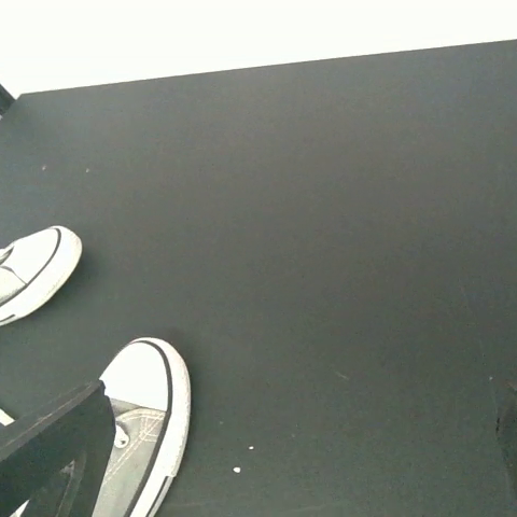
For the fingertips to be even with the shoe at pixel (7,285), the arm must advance 281 mm.
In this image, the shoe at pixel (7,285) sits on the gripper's left.
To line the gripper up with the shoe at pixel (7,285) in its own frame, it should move 289 mm left and 130 mm down.
